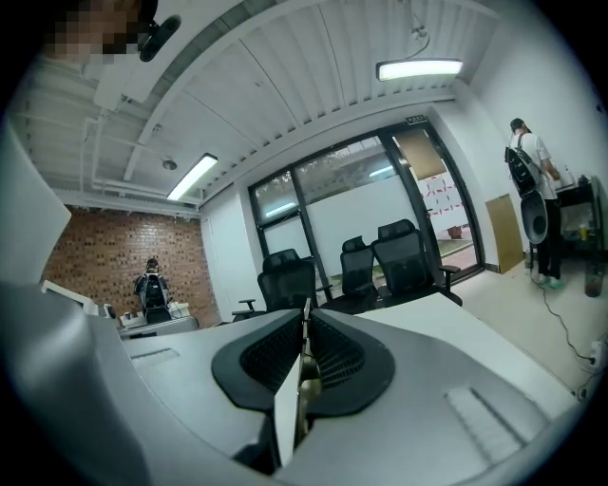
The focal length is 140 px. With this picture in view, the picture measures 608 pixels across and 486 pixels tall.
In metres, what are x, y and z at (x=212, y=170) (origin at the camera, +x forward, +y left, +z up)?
(2.129, 1.658, 1.228)

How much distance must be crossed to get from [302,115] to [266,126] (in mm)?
535

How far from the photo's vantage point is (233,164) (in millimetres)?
2207

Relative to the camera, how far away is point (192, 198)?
2.303m

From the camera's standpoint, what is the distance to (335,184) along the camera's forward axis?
2.107 metres

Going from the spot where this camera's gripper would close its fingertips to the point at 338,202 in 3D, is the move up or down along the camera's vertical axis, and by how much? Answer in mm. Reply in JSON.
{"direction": "up", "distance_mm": 609}

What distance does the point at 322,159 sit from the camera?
7.125ft

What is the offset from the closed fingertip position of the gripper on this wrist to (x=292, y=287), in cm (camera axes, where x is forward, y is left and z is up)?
(101.3, 10.3, -33.5)

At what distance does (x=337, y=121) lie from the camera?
1665 millimetres

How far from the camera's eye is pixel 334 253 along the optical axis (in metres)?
2.104

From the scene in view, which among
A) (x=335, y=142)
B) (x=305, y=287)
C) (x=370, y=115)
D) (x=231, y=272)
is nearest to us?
(x=305, y=287)

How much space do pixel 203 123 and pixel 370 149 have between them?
238.3cm

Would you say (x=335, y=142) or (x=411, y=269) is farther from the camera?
(x=335, y=142)

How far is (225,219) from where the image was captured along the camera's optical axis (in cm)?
244.1

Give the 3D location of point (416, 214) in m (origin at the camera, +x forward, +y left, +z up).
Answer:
(1.682, -1.543, 0.353)

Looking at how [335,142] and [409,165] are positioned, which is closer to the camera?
[409,165]

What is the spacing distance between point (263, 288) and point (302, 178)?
185.5cm

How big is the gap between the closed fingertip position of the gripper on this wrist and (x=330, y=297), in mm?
1753

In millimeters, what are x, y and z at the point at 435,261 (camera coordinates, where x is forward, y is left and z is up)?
(1563, -1797, -307)

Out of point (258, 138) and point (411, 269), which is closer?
point (411, 269)

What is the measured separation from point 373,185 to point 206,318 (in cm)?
373.3

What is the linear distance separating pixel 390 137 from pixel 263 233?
2.689 meters

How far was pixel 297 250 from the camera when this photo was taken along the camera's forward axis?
7.483 ft

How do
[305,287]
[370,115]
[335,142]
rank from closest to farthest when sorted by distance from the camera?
[305,287], [370,115], [335,142]

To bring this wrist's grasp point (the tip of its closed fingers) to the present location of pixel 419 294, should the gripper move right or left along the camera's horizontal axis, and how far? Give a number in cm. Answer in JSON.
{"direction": "right", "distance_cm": 97.9}

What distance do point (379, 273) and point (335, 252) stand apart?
0.701m

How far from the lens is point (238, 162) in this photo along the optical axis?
87.30 inches
